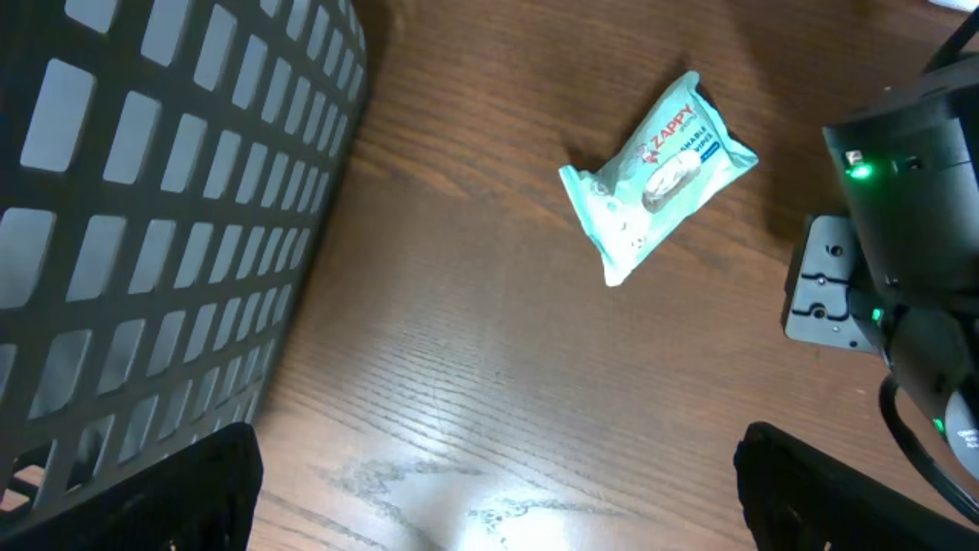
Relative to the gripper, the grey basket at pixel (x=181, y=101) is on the left.
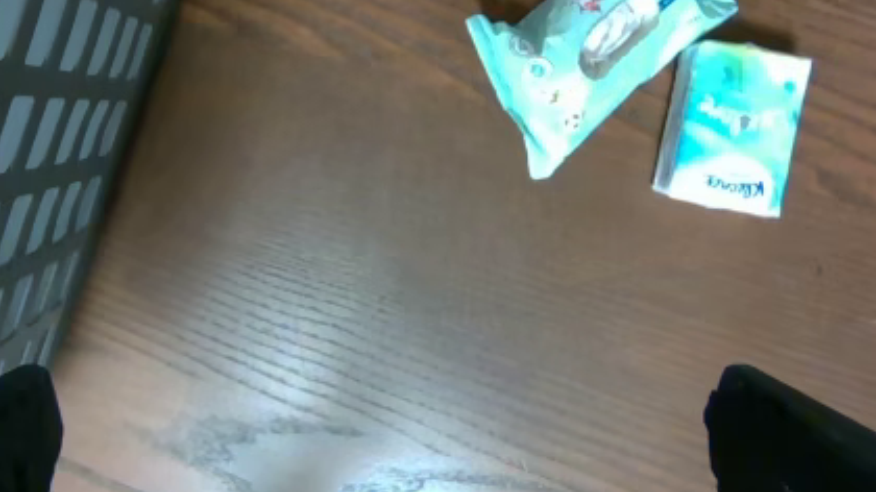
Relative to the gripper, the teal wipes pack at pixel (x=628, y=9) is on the right.
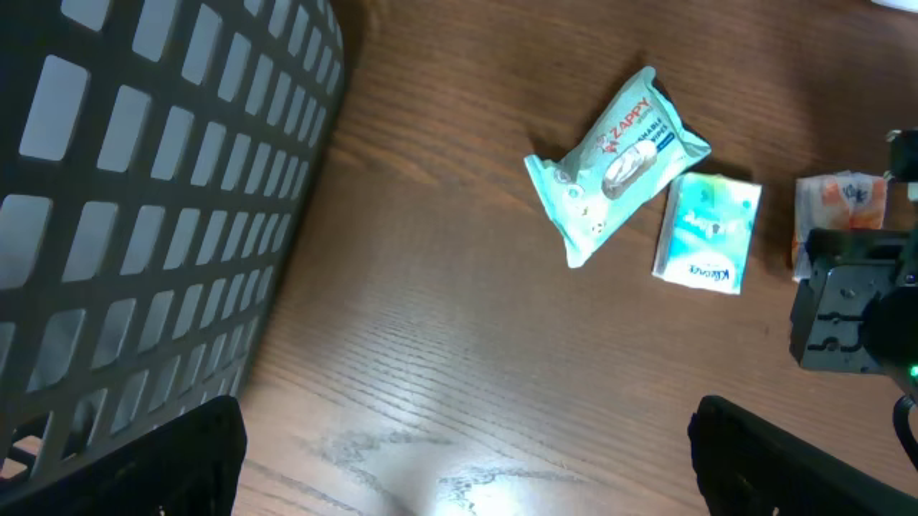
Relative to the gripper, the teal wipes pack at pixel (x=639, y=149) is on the right.
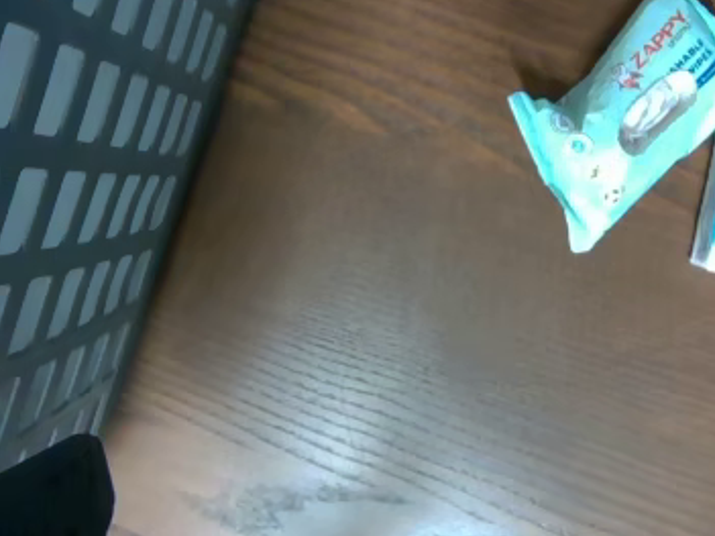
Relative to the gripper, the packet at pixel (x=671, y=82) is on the right.
